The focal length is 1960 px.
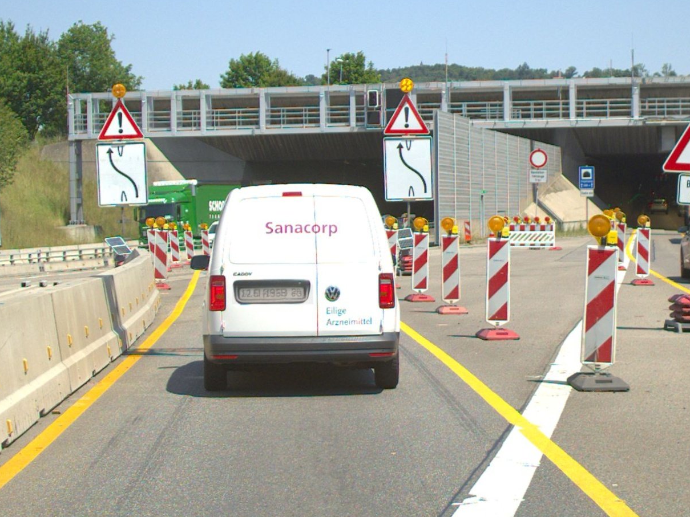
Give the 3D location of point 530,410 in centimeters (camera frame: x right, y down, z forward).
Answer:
(145, 119, 1532)

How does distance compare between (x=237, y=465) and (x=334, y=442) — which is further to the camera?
(x=334, y=442)

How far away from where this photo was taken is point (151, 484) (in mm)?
11381

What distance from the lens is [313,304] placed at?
53.9 ft

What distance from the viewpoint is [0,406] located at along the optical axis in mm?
12682

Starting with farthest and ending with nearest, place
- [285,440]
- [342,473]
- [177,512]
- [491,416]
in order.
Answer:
[491,416] → [285,440] → [342,473] → [177,512]

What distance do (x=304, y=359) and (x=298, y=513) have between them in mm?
6205

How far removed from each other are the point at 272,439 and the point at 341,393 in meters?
3.63

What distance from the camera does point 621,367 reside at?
19471 mm

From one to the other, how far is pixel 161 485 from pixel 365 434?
2725mm

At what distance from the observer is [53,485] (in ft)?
37.5

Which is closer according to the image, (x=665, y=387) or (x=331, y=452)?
(x=331, y=452)

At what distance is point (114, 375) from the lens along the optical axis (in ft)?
63.0

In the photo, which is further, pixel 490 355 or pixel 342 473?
pixel 490 355

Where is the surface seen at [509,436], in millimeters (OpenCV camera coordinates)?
(1153, 1238, 13646)

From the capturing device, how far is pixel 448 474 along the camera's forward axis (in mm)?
11650

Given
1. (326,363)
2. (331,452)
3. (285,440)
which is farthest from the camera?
(326,363)

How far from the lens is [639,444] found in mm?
13206

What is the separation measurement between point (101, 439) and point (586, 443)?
3.38 meters

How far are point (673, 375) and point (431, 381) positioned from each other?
242cm

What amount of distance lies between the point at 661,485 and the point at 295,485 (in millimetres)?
2102

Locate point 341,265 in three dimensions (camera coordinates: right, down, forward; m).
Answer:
(-0.03, 0.06, 16.44)

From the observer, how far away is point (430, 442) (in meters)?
13.5
